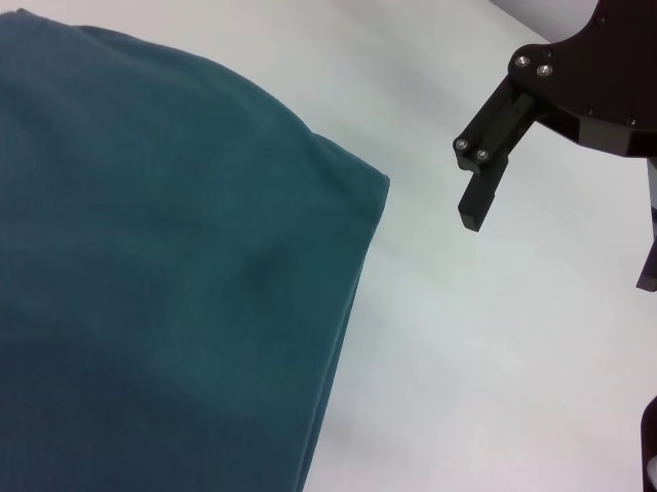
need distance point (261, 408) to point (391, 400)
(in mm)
100 millimetres.
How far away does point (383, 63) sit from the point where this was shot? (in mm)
505 millimetres.
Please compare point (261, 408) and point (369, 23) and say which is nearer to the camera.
Point (261, 408).
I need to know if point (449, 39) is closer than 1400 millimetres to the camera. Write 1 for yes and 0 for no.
1
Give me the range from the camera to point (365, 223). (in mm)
329 millimetres.
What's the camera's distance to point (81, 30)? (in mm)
328 millimetres.
